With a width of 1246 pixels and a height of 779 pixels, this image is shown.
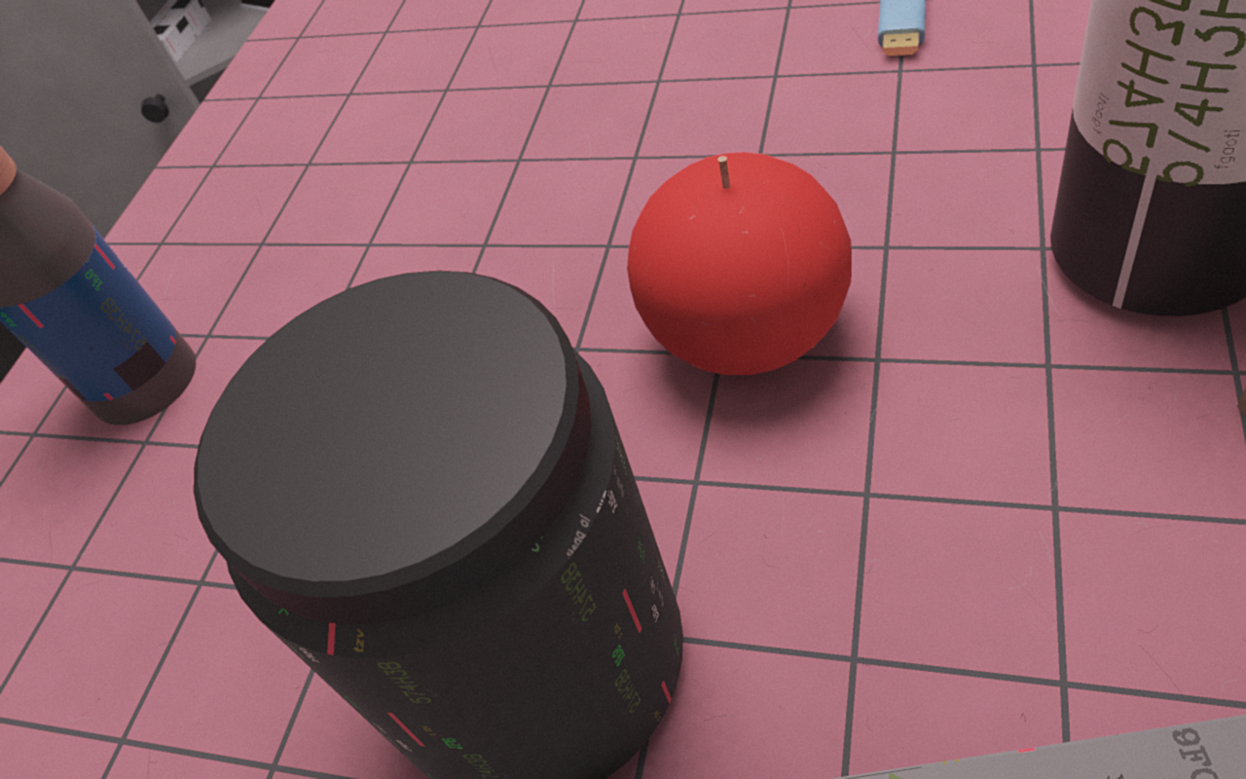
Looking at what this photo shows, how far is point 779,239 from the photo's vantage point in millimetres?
290

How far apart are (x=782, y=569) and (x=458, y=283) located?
0.437ft

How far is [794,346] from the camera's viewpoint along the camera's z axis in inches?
12.08

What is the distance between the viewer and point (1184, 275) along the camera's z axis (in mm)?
298

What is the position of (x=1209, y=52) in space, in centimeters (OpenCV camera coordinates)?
(14.1, -8.1, 24.4)

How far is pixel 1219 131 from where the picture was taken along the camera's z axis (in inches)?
10.19

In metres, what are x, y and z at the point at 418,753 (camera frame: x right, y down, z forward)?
(-0.048, 0.084, 0.235)

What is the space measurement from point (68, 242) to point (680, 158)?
226 mm

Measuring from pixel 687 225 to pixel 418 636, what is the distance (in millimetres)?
155

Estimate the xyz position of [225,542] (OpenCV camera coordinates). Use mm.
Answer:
(-73, 28, 185)

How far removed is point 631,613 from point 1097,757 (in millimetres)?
109

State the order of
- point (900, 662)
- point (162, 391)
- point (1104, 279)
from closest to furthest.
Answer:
point (900, 662) < point (1104, 279) < point (162, 391)

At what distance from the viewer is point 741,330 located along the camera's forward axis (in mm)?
297

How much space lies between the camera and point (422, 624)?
0.609 feet

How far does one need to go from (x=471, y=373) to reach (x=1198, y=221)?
21.2 cm

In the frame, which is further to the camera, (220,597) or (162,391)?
(162,391)

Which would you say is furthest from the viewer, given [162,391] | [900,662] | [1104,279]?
[162,391]

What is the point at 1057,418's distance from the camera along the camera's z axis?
0.30 metres

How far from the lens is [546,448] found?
184mm

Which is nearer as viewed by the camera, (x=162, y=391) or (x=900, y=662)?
(x=900, y=662)

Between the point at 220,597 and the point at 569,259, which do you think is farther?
the point at 569,259

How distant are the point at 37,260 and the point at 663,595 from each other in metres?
0.23

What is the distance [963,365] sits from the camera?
0.32 metres
